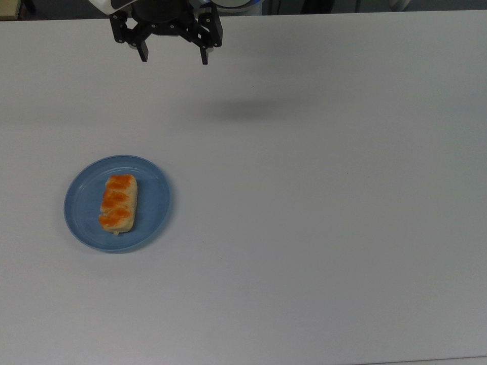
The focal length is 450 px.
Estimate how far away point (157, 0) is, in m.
0.540
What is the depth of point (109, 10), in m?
0.501
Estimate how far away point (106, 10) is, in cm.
49.8
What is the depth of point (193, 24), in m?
0.640
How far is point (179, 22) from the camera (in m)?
0.608
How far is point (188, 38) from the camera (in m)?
0.628
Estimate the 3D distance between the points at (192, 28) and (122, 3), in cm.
14.7
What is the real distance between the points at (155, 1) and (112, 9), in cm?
5.9
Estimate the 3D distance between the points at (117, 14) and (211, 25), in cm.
12.4
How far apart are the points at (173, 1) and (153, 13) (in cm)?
3.0
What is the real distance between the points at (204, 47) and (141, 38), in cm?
8.7
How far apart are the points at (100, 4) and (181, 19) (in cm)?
13.4
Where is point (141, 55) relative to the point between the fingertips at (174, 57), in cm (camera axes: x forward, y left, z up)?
-2.0, 4.5, -0.2
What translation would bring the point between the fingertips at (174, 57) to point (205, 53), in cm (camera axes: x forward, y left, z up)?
-2.0, -5.0, 0.0
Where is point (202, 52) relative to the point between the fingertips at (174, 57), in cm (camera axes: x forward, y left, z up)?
-3.0, -4.6, -0.2
